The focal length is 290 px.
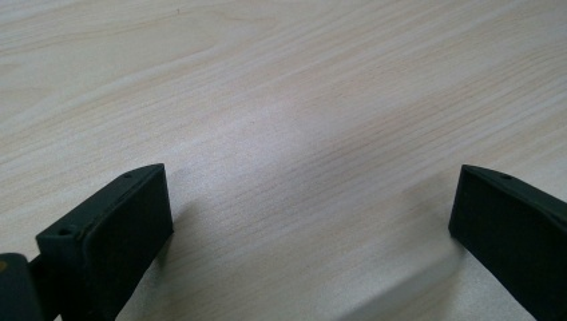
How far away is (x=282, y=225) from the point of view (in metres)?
0.118

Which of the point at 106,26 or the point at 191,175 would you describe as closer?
the point at 191,175

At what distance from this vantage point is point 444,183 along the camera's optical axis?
125mm

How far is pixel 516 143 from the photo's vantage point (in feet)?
0.436

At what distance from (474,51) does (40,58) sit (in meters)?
0.237

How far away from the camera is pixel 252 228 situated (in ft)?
0.384

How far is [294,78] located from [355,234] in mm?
83

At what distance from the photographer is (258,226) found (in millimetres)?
117

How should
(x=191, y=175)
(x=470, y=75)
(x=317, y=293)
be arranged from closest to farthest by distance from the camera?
(x=317, y=293), (x=191, y=175), (x=470, y=75)

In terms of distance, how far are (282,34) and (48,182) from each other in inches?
5.34

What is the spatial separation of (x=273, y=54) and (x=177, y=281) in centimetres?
11.9

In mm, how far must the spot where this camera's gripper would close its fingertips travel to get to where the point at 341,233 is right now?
26

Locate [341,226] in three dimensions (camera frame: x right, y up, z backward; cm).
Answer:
(2.3, -2.7, -11.7)

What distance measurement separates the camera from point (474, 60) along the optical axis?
155 mm

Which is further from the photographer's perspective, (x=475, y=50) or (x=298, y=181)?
(x=475, y=50)

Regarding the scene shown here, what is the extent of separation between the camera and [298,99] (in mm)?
144

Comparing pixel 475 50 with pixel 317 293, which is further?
pixel 475 50

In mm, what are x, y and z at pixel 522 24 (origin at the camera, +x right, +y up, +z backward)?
(138, 79, -167)

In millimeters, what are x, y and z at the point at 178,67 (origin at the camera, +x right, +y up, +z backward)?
(-56, 49, -153)

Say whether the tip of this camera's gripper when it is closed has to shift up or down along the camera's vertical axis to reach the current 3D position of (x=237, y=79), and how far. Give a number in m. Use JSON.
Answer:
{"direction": "up", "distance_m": 0.049}

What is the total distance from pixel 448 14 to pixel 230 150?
152mm

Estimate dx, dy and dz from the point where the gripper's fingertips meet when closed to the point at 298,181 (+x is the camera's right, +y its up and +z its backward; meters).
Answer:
(-0.003, -0.001, -0.012)

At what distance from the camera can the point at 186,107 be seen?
142 mm

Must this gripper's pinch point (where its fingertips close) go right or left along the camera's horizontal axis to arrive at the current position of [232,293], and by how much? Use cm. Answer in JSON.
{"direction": "left", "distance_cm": 2.9}

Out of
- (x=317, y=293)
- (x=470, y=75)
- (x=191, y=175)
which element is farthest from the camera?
(x=470, y=75)

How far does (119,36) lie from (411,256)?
18.6cm

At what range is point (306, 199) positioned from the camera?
0.122 m
